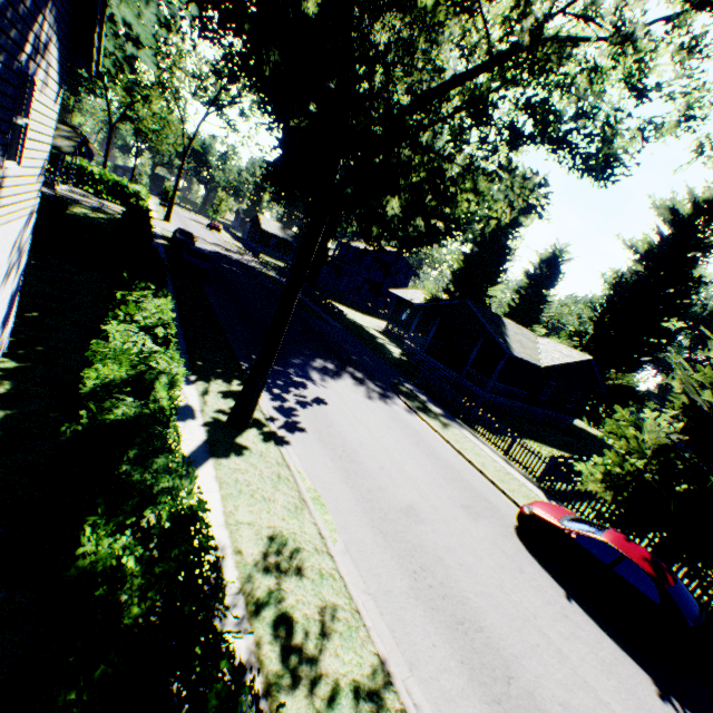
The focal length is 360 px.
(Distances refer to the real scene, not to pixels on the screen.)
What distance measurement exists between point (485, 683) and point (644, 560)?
6356 millimetres

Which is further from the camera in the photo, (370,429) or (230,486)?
(370,429)

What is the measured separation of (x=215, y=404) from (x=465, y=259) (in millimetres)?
32464

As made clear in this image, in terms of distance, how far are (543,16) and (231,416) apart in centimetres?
1087

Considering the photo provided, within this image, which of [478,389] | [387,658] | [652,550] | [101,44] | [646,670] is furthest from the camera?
[478,389]

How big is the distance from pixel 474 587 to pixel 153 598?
740 centimetres

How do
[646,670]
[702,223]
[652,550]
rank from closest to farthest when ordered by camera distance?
[646,670]
[652,550]
[702,223]

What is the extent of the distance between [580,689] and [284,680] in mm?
6011

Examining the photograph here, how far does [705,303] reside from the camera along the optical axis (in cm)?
7188

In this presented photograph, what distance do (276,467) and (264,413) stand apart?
263 cm

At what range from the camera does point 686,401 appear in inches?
484

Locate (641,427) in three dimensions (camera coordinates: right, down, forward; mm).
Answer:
(10155, 2524, 12719)

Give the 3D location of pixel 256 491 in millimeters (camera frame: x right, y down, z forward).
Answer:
(-2205, 2993, 7883)

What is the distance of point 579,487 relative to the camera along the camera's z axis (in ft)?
45.2

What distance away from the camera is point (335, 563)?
699 cm

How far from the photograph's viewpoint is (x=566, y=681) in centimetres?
686

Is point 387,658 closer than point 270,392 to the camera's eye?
Yes

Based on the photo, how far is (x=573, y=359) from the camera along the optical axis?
28953mm

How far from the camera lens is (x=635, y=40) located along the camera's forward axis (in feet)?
22.6

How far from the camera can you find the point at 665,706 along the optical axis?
24.0ft

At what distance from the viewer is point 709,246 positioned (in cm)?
3164

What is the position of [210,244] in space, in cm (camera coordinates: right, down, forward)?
(-1949, -1490, 4744)

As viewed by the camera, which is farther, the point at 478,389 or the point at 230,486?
the point at 478,389
